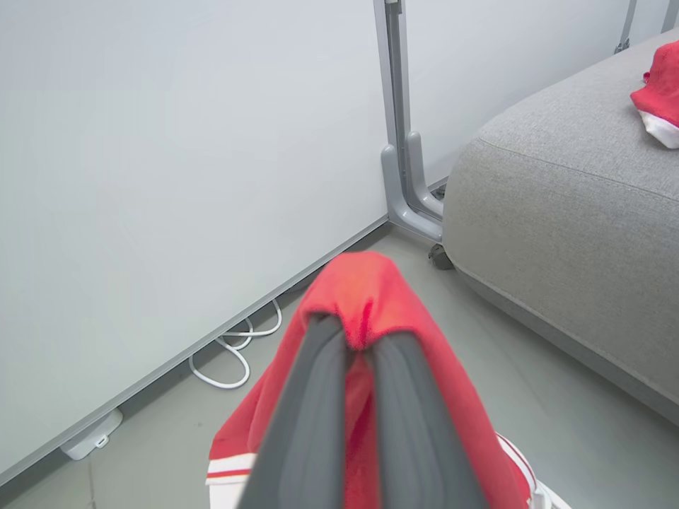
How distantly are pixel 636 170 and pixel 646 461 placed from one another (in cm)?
38.7

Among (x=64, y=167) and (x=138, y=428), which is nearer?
(x=64, y=167)

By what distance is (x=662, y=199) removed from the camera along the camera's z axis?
0.994 ft

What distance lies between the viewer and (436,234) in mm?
749

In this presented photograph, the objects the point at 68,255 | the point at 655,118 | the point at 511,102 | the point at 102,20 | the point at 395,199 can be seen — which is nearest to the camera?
the point at 655,118

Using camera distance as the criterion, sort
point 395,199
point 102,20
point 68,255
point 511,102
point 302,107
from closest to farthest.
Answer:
point 102,20, point 68,255, point 302,107, point 395,199, point 511,102

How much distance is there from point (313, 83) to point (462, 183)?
11.44 inches

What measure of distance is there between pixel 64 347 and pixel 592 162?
28.52 inches

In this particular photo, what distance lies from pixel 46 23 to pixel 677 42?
679mm

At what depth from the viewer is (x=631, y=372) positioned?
0.39m

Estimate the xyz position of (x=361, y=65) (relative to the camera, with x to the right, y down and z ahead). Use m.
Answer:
(0.039, -0.336, 0.598)

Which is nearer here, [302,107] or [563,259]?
[563,259]

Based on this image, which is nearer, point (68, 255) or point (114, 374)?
point (68, 255)

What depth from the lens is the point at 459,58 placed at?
0.73 metres

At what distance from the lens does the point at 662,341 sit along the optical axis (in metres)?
0.34

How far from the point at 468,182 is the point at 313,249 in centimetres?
34.6

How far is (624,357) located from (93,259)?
692mm

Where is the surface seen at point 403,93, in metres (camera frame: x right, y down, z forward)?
(0.131, -0.328, 0.683)

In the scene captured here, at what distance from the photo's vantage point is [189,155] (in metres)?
0.50

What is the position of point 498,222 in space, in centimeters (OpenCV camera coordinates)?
(22.1, -4.5, 46.1)

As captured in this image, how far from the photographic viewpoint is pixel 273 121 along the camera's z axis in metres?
0.55

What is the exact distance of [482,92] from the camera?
825 millimetres

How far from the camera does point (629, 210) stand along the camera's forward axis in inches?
12.71
